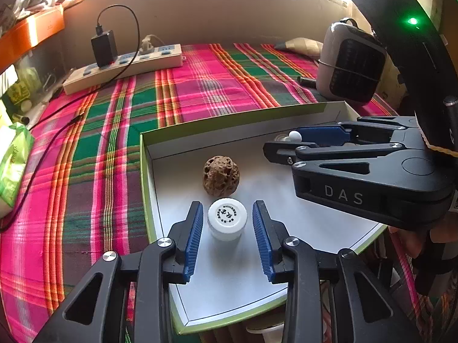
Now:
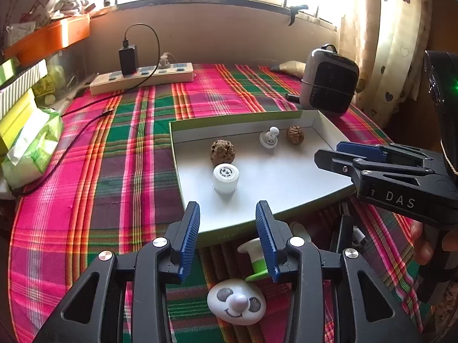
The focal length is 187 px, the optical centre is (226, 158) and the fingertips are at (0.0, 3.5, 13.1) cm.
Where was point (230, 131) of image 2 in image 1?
[231, 136]
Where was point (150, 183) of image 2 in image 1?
[123, 225]
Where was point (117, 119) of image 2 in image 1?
[88, 127]
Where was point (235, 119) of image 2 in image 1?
[238, 120]
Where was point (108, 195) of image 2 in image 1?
[76, 241]
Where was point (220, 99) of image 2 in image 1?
[216, 87]
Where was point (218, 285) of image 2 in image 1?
out of view
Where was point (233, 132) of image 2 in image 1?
[235, 137]
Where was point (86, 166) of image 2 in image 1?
[53, 197]
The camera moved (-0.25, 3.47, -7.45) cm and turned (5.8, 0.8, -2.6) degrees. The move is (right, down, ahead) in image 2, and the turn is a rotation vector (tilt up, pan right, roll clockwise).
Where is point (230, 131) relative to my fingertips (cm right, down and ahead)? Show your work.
Same point in image 1: (231, 136)
Lens distortion: small
With the camera's turn undone = (231, 136) rotated by (-5.8, -0.8, 2.6) degrees = (229, 155)
Disparity in y = 155 − 131 = 24 px
Pixels from centre = 155 − 158 = -3 px
Depth = (focal length × move down − pixels from centre × move ahead) ÷ disparity = (187 × 3.47 − (-3) × (-7.45)) ÷ 24 = (648.89 − 22.35) ÷ 24 = 626.54 ÷ 24 = 26.1 cm
Right of the camera = (x − centre x) × depth ÷ focal length = (230 − 226) × 26.1 ÷ 187 = 0.6 cm
Down from the camera = (y − centre y) × depth ÷ focal length = (131 − 158) × 26.1 ÷ 187 = -3.8 cm
From the fingertips = (right, down, depth) − fingertips = (0.6, -3.8, 26.1) − (0.0, 3.5, 13.1) = (0.6, -7.3, 13.0) cm
Between the fingers? no
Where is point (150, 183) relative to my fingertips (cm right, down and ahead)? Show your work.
Same point in image 1: (123, 225)
Lens distortion: too large to triangulate
Estimated depth ≈ 19.4 cm
Right of the camera ≈ -8.4 cm
Down from the camera ≈ 2.7 cm
From the fingertips = (right, down, depth) − fingertips = (-8.4, 2.7, 19.4) − (0.0, 3.5, 13.1) = (-8.4, -0.8, 6.3) cm
Between the fingers? no
